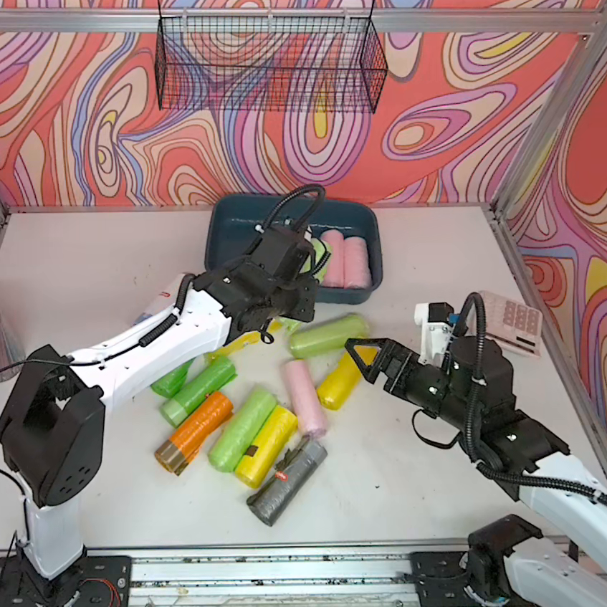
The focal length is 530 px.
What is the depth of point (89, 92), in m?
1.04
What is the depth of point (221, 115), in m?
1.08
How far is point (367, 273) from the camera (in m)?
1.06
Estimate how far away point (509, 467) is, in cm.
57.5
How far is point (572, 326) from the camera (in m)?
1.02
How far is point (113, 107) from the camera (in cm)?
106.0
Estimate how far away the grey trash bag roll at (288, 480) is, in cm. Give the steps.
Endpoints: (257, 520), (319, 440)
Physical span: about 15.3 cm
Span in the image = sqrt((319 - 257)^2 + (520 - 440)^2) = 101 px
Depth = focal length * physical span / span in the image = 530 * 15.3 / 101 = 80.3 cm
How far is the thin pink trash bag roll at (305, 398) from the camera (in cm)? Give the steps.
Endpoints: (295, 359), (315, 437)
Physical span: about 13.7 cm
Span in the image = sqrt((315 - 295)^2 + (437 - 359)^2) = 81 px
Depth = focal length * physical span / span in the image = 530 * 13.7 / 81 = 89.6 cm
